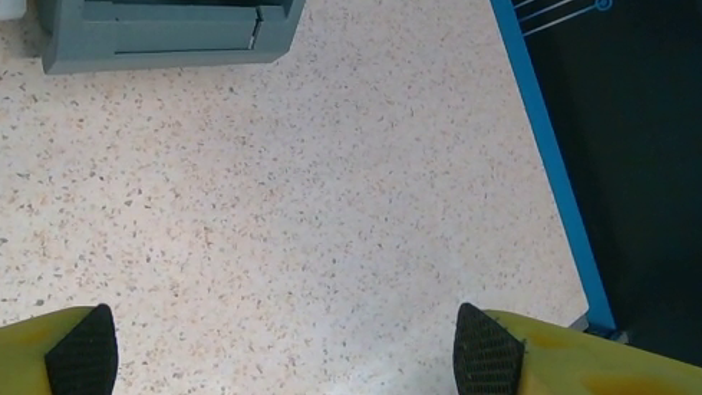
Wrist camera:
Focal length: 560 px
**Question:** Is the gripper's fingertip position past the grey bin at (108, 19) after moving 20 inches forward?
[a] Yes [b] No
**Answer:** a

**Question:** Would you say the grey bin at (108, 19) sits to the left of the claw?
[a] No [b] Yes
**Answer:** b

